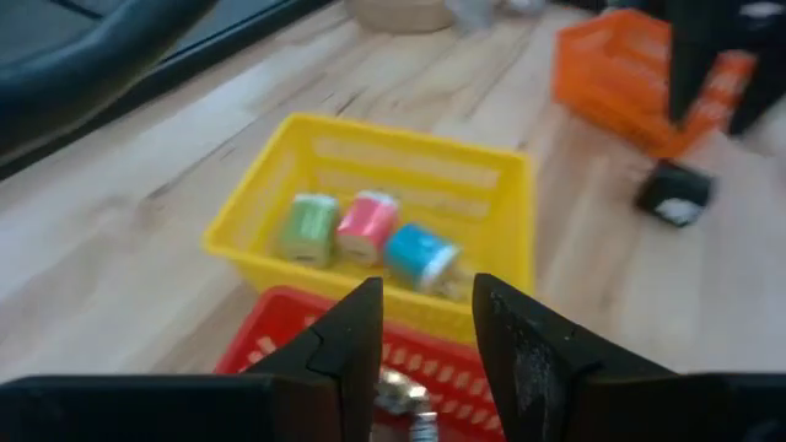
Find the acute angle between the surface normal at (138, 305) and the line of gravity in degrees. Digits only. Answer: 0
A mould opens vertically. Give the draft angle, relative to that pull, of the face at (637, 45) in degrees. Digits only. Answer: 13
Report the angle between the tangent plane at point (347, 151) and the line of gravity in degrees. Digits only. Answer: 11
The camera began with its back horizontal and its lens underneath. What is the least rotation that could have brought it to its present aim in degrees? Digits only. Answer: 40
